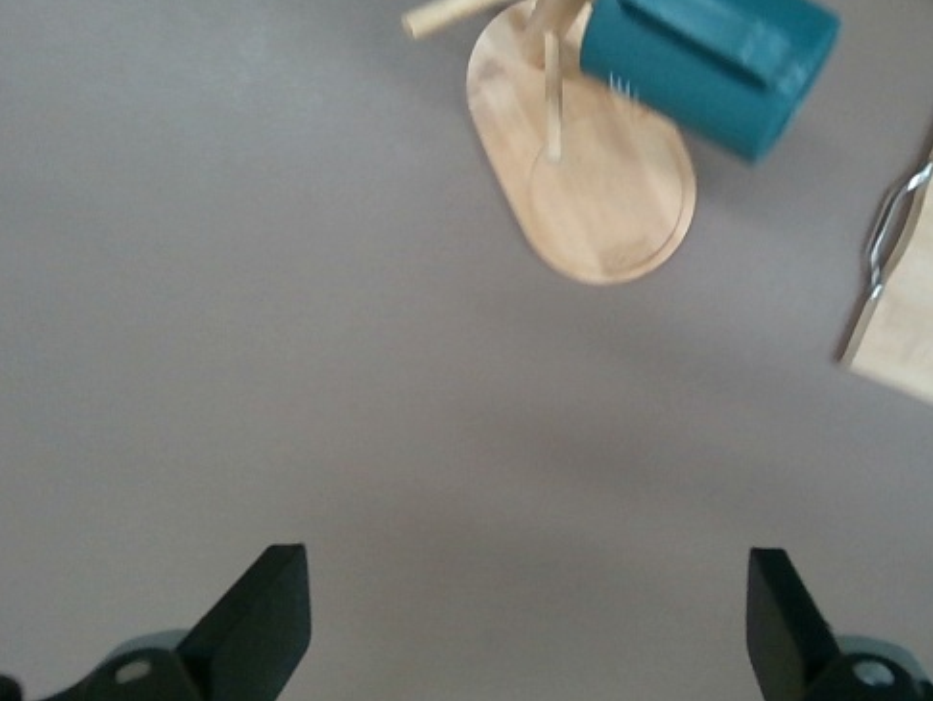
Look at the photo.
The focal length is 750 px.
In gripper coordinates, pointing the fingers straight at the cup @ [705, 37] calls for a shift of 64 mm to the right and 162 mm up.
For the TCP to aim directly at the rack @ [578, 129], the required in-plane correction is 13 mm to the right and 161 mm up.
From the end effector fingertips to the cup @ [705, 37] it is 235 mm.
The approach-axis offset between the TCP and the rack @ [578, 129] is 404 mm.
